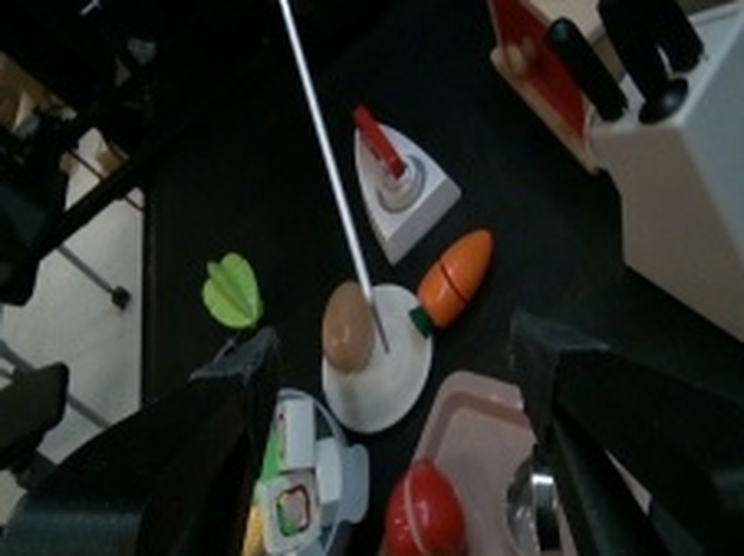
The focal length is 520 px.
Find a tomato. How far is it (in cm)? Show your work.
Location: (426, 521)
Edges: (386, 518), (462, 518)
Apparent size = 462 - 386 = 76 px
Actual size ~ 4.8 cm
Depth = focal length * actual size / apparent size = 520 * 4.8 / 76 = 32.8 cm
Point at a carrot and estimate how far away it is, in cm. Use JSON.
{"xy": [452, 278], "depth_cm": 40.1}
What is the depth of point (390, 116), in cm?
55.3
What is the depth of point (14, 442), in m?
0.74
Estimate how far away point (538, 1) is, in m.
0.36
